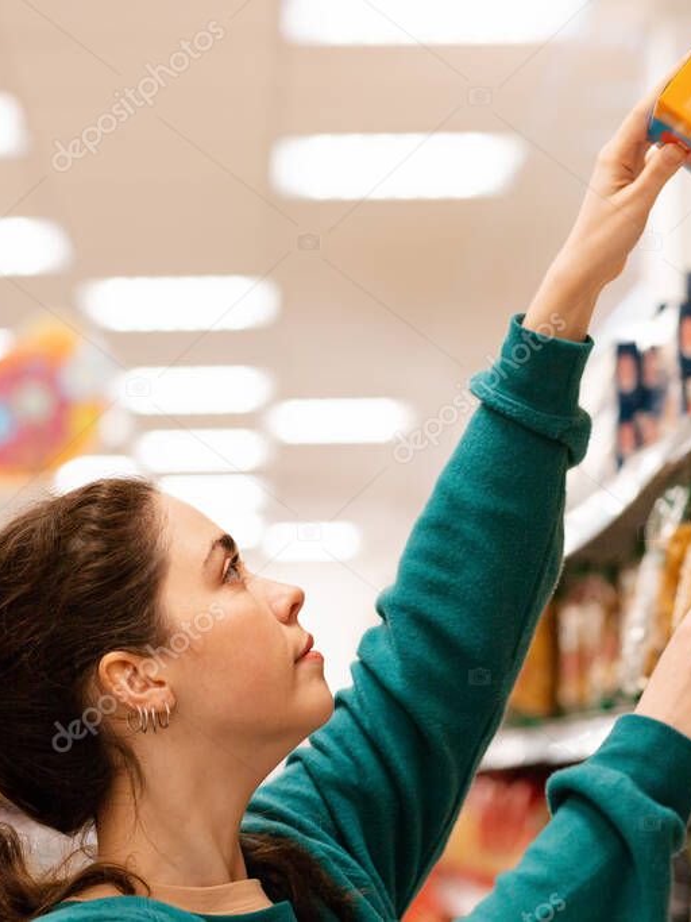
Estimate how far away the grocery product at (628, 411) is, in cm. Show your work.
Edges: (625, 341), (624, 463)
Real span ≈ 22.4 cm
Span in the image = sqrt((625 - 624)^2 + (463 - 341)^2) = 122 px
Focal length ≈ 1450 px
Distance = focal length * real span / span in the image = 1450 * 22.4 / 122 = 266.2 cm
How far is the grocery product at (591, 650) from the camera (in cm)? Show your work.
Edges: (586, 571), (588, 711)
Real span ≈ 29.2 cm
Span in the image = sqrt((588 - 586)^2 + (711 - 571)^2) = 140 px
Distance = focal length * real span / span in the image = 1450 * 29.2 / 140 = 302.4 cm
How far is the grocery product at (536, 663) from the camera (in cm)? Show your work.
Edges: (553, 604), (529, 722)
Real span ≈ 27.9 cm
Span in the image = sqrt((553 - 529)^2 + (722 - 604)^2) = 120 px
Distance = focal length * real span / span in the image = 1450 * 27.9 / 120 = 337.1 cm
